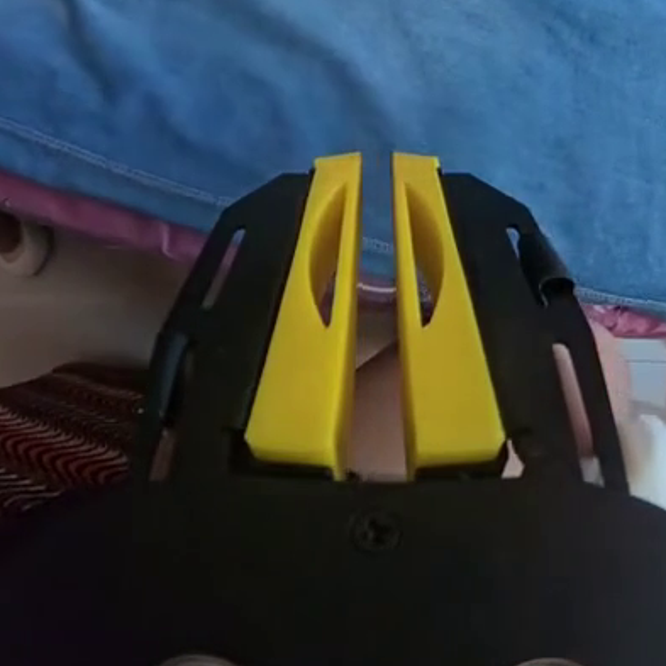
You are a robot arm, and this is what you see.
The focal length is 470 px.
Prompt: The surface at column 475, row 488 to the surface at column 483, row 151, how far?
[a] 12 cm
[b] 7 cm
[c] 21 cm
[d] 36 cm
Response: c

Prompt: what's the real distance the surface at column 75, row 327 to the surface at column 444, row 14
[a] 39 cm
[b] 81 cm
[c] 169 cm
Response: b

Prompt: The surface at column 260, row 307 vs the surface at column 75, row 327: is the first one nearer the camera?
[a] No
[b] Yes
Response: b

